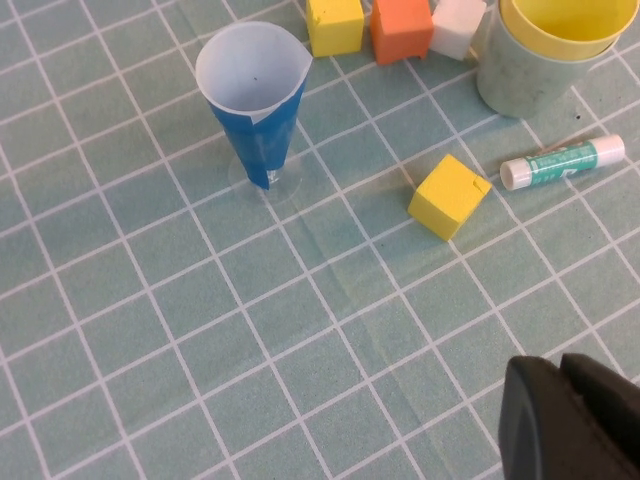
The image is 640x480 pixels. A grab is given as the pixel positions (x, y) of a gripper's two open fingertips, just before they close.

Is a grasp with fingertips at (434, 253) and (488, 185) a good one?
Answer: Yes

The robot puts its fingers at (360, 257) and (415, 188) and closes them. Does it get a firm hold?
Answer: No

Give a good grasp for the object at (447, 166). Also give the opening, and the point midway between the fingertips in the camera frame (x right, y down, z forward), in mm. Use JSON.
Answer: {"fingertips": [[410, 181], [479, 233]], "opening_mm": 58, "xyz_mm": [83, -27, 409]}

